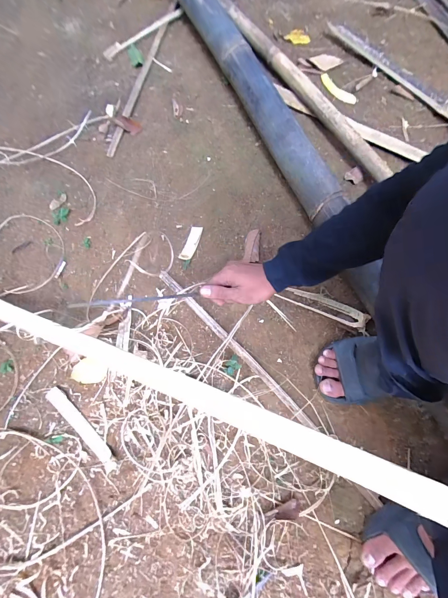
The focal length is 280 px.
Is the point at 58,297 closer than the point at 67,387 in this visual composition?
No

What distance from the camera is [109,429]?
516 millimetres

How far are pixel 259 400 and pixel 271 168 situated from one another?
0.58 m

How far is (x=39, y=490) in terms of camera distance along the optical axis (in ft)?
1.57

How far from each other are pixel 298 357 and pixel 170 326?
27.1 cm

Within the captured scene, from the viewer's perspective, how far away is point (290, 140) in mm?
654

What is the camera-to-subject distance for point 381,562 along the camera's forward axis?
44.0 centimetres

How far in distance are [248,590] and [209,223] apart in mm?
680

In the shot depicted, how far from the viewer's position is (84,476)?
48.7cm

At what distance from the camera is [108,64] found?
0.92 meters

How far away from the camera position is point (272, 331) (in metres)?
0.59

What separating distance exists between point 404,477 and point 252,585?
358mm

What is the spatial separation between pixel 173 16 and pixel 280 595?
159.9cm

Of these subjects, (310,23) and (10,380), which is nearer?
(10,380)

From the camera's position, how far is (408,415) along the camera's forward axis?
539mm

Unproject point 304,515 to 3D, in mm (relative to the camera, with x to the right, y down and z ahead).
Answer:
(137, 365, 476)

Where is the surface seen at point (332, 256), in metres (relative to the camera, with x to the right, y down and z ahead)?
(0.153, -0.059, 0.396)

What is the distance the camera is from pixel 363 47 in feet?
3.06

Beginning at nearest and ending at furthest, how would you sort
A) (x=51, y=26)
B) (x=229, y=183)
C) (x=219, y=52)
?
(x=229, y=183) → (x=219, y=52) → (x=51, y=26)

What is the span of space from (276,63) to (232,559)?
1255 millimetres

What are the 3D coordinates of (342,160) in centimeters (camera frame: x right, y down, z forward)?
(32.8, -38.3, 78.2)

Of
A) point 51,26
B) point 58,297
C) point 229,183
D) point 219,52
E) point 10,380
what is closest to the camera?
point 10,380

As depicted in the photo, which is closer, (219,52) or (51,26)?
(219,52)
